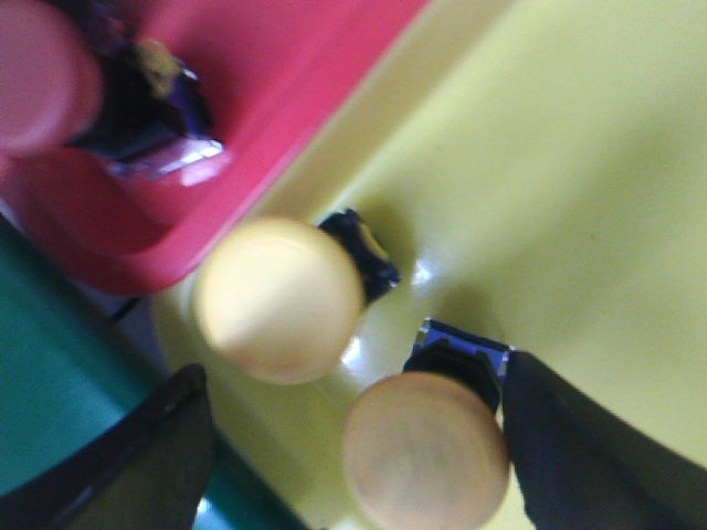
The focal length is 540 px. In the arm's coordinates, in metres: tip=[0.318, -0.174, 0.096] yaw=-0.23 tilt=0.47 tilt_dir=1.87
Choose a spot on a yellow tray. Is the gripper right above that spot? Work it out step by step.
Yellow tray: pixel (574, 167)
Where the gripper would land: (360, 400)
Error right in the image ≈ 0.056 m
Error up in the image ≈ 0.060 m
Image right, in the arm's axes = (cos(yaw), sin(yaw)) = (cos(-0.23), sin(-0.23)) = (0.974, -0.228)
Image up, in the arm's axes = (-sin(yaw), cos(yaw)) = (0.228, 0.974)
Move = error right · image right + error up · image up = 0.056 · (0.974, -0.228) + 0.060 · (0.228, 0.974) = (0.068, 0.046) m
Goal = tip + move = (0.318, -0.174) + (0.068, 0.046) = (0.386, -0.128) m
Length of the move = √(0.068² + 0.046²) = 0.082 m
Lined up (within 0.02 m)? 0.082 ≥ 0.02, so no
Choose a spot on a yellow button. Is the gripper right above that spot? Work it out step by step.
Yellow button: pixel (425, 451)
Where the gripper would land: (360, 400)
Error right in the image ≈ 0.014 m
Error up in the image ≈ -0.009 m
Image right, in the arm's axes = (cos(yaw), sin(yaw)) = (cos(-0.23), sin(-0.23)) = (0.974, -0.228)
Image up, in the arm's axes = (-sin(yaw), cos(yaw)) = (0.228, 0.974)
Move = error right · image right + error up · image up = 0.014 · (0.974, -0.228) + (-0.009) · (0.228, 0.974) = (0.012, -0.012) m
Goal = tip + move = (0.318, -0.174) + (0.012, -0.012) = (0.330, -0.186) m
Length of the move = √(0.012² + (-0.012)²) = 0.017 m
Lined up (within 0.02 m)? 0.017 < 0.02, so yes
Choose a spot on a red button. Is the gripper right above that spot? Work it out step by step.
Red button: pixel (39, 78)
Where the gripper would land: (360, 400)
Error right in the image ≈ -0.075 m
Error up in the image ≈ 0.076 m
Image right, in the arm's axes = (cos(yaw), sin(yaw)) = (cos(-0.23), sin(-0.23)) = (0.974, -0.228)
Image up, in the arm's axes = (-sin(yaw), cos(yaw)) = (0.228, 0.974)
Move = error right · image right + error up · image up = -0.075 · (0.974, -0.228) + 0.076 · (0.228, 0.974) = (-0.056, 0.091) m
Goal = tip + move = (0.318, -0.174) + (-0.056, 0.091) = (0.262, -0.083) m
Length of the move = √((-0.056)² + 0.091²) = 0.107 m
Lined up (within 0.02 m)? 0.107 ≥ 0.02, so no
